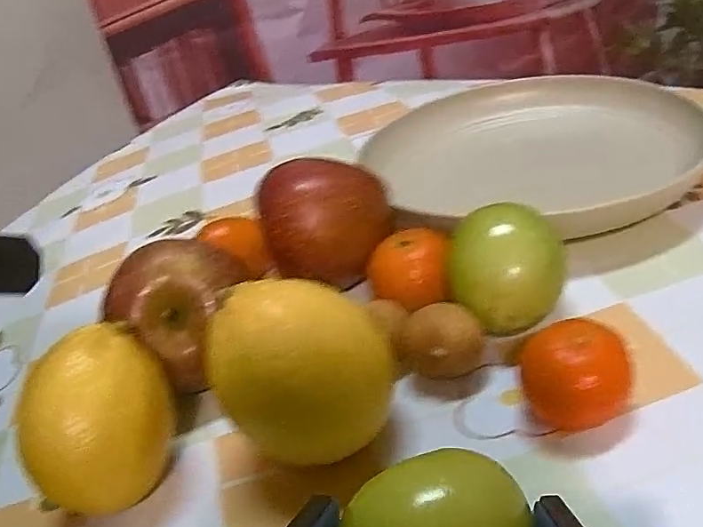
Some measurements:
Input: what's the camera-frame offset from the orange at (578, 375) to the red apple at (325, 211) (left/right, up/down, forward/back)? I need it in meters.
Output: 0.088 metres to the left, 0.066 metres up and 0.068 metres forward
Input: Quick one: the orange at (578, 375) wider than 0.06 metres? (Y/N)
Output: N
